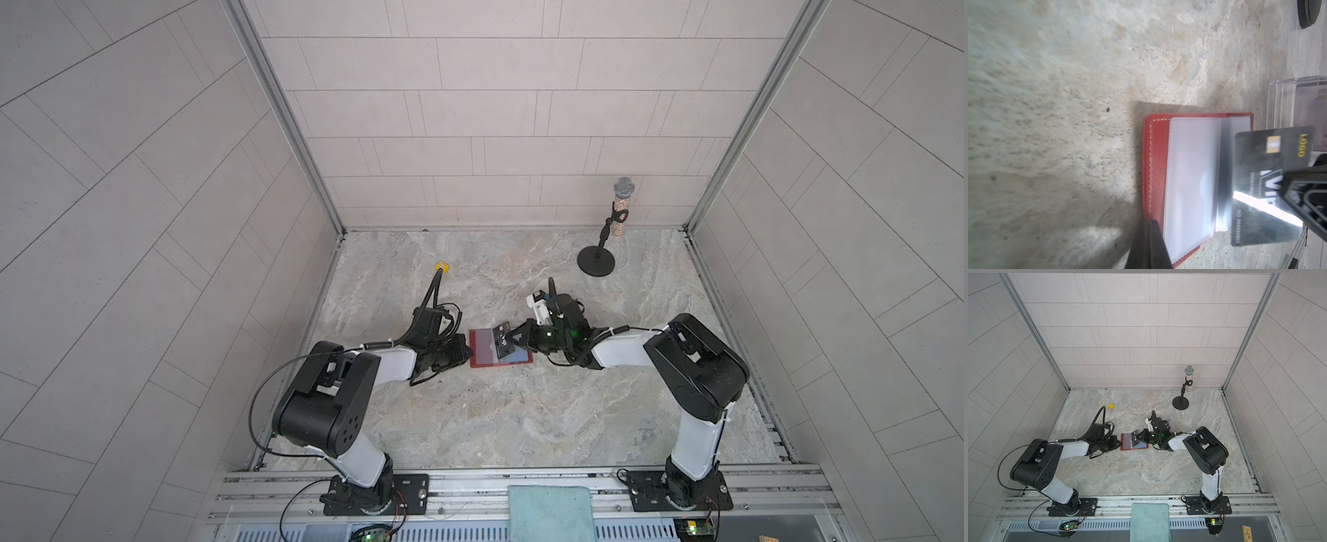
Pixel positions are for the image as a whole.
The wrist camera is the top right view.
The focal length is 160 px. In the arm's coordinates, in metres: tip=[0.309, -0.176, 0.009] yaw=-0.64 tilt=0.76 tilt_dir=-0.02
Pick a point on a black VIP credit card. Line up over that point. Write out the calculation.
Black VIP credit card: pixel (1271, 182)
Spot straight below the gripper: (1144, 225)
Gap right in the image ≈ 0.094 m
Gap up in the image ≈ 0.015 m
Image right, in the arm's axes = (cos(yaw), sin(yaw)) = (cos(-0.64), sin(-0.64)) = (0.802, -0.597)
Image up, in the arm's axes = (-sin(yaw), cos(yaw)) = (0.597, 0.802)
Move = gap right × image right + gap up × image up = 0.094 × (0.802, -0.597) + 0.015 × (0.597, 0.802) = (0.084, -0.044) m
Goal = tip + move = (0.309, -0.176) + (0.084, -0.044) = (0.393, -0.220) m
Length of the move = √(0.084² + (-0.044)²) = 0.095 m
Lined up before the move (within 0.02 m)? 0.095 ≥ 0.02, so no
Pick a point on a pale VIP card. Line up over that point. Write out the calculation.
Pale VIP card: pixel (1324, 114)
Spot straight below the gripper: (1144, 225)
Gap right in the image ≈ 0.270 m
Gap up in the image ≈ 0.070 m
Image right, in the arm's axes = (cos(yaw), sin(yaw)) = (cos(-0.64), sin(-0.64)) = (0.802, -0.597)
Image up, in the arm's axes = (-sin(yaw), cos(yaw)) = (0.597, 0.802)
Move = gap right × image right + gap up × image up = 0.270 × (0.802, -0.597) + 0.070 × (0.597, 0.802) = (0.258, -0.105) m
Goal = tip + move = (0.309, -0.176) + (0.258, -0.105) = (0.567, -0.281) m
Length of the move = √(0.258² + (-0.105)²) = 0.279 m
Lined up before the move (within 0.02 m)? 0.279 ≥ 0.02, so no
